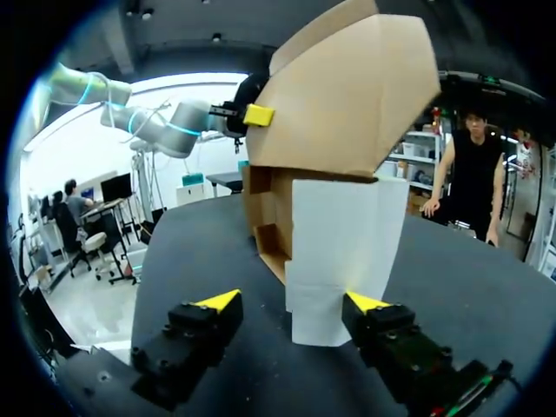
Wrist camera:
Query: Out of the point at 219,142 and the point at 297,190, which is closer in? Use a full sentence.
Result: Depth-wise, of the point at 219,142 and the point at 297,190, the nearer is the point at 297,190.
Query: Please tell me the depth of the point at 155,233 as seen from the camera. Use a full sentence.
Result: The estimated depth of the point at 155,233 from the camera is 14.6 in.
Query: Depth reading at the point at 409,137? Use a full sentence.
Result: From the viewpoint of this photo, the point at 409,137 is 82.0 in away.
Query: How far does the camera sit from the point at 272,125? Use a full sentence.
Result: Looking through the camera, the point at 272,125 is about 6.9 in away.
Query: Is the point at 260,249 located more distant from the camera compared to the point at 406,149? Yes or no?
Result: No
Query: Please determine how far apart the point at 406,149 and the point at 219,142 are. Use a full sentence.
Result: The point at 219,142 lies at a distance from the point at 406,149 of about 114.5 in.
